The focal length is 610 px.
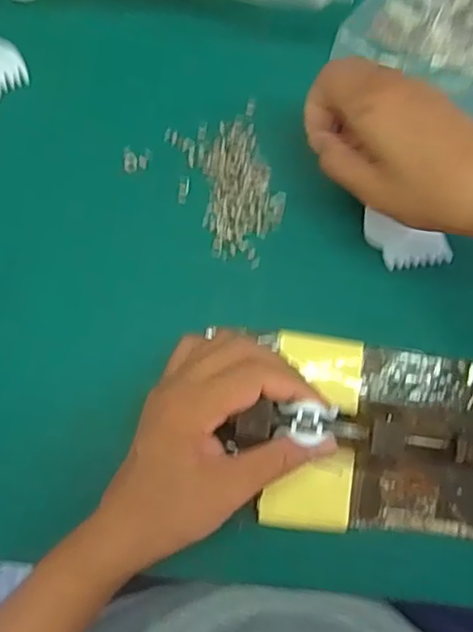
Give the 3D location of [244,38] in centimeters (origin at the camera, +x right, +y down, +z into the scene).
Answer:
(0.6, -19.8, 42.2)

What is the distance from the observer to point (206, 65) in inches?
16.71

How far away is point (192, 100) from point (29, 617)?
0.329m

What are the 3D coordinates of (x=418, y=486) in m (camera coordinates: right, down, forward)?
(0.105, 0.098, 0.364)

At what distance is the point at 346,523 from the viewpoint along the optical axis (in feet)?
1.182

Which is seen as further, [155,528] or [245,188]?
[245,188]

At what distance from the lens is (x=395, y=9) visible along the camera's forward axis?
40.6 centimetres

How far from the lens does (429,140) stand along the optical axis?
283mm

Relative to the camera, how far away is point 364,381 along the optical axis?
37.3 cm

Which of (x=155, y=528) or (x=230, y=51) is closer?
(x=155, y=528)

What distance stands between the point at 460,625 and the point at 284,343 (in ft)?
0.895

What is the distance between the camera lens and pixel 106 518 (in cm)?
32.8

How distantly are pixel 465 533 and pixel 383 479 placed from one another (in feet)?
0.174

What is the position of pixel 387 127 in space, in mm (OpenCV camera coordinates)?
(73, -92, 290)

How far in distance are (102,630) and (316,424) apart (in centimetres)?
24.6

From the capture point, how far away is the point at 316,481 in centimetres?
36.1

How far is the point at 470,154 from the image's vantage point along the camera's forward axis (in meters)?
0.275

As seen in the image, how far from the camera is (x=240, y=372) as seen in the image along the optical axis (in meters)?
0.316

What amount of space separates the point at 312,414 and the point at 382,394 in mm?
66

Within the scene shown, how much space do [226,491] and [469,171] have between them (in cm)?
19.7
